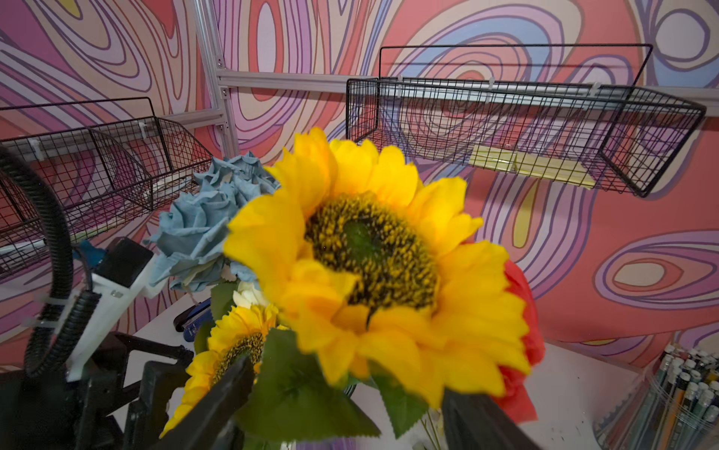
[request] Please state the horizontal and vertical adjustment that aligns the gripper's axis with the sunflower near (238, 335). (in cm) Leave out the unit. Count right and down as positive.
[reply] [-8.8, 7.3]
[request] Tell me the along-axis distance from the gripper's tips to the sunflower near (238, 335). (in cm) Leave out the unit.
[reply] 7.8
